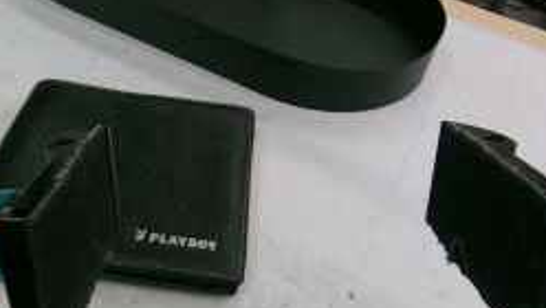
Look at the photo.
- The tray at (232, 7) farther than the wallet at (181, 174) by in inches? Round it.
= 5
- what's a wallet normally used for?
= Carrying cash and cards
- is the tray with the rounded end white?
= No, that tray is black
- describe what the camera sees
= A black Playboy wallet lies on a white surface between two dark gripper jaws, with a black round-ended tray behind it.
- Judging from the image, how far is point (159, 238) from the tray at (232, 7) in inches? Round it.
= 8
